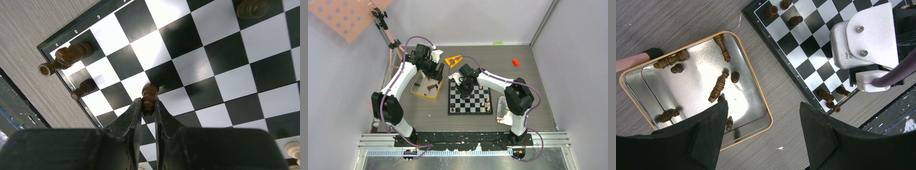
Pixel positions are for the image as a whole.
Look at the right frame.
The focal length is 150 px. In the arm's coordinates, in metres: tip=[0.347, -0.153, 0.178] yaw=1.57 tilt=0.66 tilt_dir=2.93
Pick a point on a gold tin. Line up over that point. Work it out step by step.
Gold tin: pixel (637, 93)
Spot straight below the gripper: (751, 76)
Error right in the picture ≈ -0.186 m
Error up in the picture ≈ -0.015 m
Picture right, in the arm's axes = (cos(yaw), sin(yaw)) = (cos(1.57), sin(1.57)) = (0.001, 1.000)
Picture up, in the arm's axes = (-sin(yaw), cos(yaw)) = (-1.000, 0.001)
Move = error right × picture right + error up × picture up = -0.186 × (0.001, 1.000) + (-0.015) × (-1.000, 0.001) = (0.015, -0.186) m
New position = tip + move = (0.347, -0.153) + (0.015, -0.186) = (0.362, -0.339) m
Distance to move = √(0.015² + (-0.186)²) = 0.187 m
Lined up before the move (within 0.02 m)? 0.187 ≥ 0.02, so no
